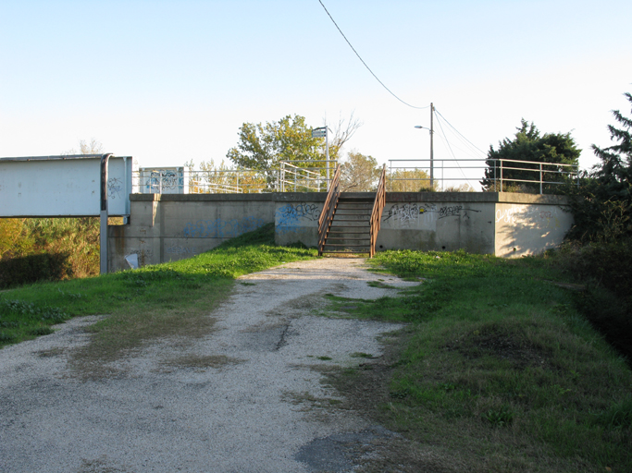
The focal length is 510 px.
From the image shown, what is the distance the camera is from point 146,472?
335cm

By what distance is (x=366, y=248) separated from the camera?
56.0ft

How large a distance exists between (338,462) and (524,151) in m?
30.6

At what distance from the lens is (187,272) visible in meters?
11.9

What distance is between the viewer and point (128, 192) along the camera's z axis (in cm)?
2116

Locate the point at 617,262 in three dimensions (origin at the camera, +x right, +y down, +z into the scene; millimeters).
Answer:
(7765, 679, 13102)

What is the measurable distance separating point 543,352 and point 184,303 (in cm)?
597

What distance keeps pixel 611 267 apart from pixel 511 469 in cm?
1178

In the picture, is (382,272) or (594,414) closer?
(594,414)

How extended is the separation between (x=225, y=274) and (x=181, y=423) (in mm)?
8114

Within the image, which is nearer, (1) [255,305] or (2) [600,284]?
(1) [255,305]

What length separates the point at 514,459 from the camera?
3.45m

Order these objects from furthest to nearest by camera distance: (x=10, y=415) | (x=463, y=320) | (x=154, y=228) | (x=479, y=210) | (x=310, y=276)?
(x=154, y=228), (x=479, y=210), (x=310, y=276), (x=463, y=320), (x=10, y=415)

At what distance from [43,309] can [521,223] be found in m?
15.7

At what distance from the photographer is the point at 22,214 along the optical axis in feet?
72.6

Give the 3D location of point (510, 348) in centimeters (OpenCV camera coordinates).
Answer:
(218, 126, 572)

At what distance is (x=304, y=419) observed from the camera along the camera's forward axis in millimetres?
4266

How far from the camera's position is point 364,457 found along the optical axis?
3570mm

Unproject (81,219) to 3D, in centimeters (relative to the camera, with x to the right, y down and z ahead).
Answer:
(-1706, -125, 3709)

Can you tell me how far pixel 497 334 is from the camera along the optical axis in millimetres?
6039

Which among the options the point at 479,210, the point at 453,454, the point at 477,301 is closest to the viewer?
the point at 453,454

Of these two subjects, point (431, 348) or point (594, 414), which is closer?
point (594, 414)

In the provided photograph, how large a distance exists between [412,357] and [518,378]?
1.28m
